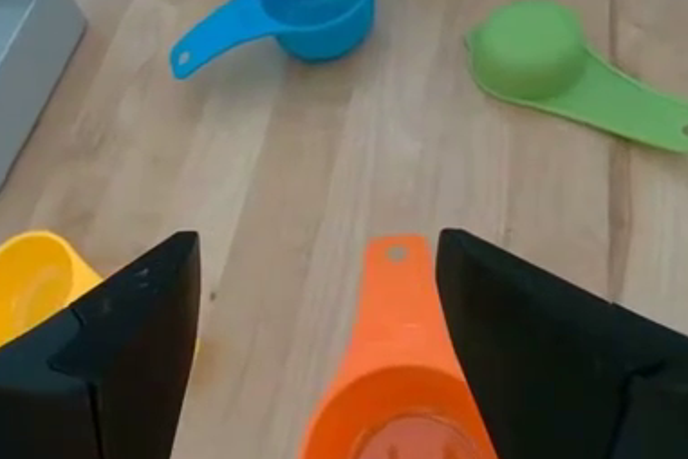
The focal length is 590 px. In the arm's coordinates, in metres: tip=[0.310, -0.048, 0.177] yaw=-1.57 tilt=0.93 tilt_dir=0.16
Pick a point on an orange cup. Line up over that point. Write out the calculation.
Orange cup: pixel (399, 420)
Spot straight below the gripper: (380, 410)
Error right in the image ≈ 0.007 m
Error up in the image ≈ -0.001 m
Image right, in the arm's axes = (cos(yaw), sin(yaw)) = (cos(-1.57), sin(-1.57)) = (0.001, -1.000)
Image up, in the arm's axes = (-sin(yaw), cos(yaw)) = (1.000, 0.001)
Move = error right × image right + error up × image up = 0.007 × (0.001, -1.000) + (-0.001) × (1.000, 0.001) = (-0.001, -0.007) m
Goal = tip + move = (0.310, -0.048) + (-0.001, -0.007) = (0.309, -0.055) m
Distance to move = √((-0.001)² + (-0.007)²) = 0.007 m
Lined up before the move (within 0.02 m)? 0.007 < 0.02, so yes
